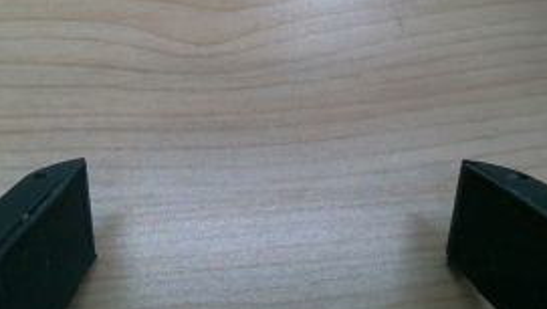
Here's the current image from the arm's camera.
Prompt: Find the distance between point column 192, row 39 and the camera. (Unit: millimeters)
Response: It's roughly 129 millimetres from the lens.

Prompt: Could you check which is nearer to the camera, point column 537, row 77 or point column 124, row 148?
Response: It looks like point column 124, row 148 is nearer.

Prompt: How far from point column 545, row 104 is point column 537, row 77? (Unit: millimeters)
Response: 9 millimetres

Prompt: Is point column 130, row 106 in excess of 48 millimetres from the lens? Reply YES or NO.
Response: YES.

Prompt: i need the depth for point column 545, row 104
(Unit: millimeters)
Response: It's about 128 millimetres away.

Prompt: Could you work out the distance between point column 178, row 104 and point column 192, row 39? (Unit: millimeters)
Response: Looks like 23 millimetres.

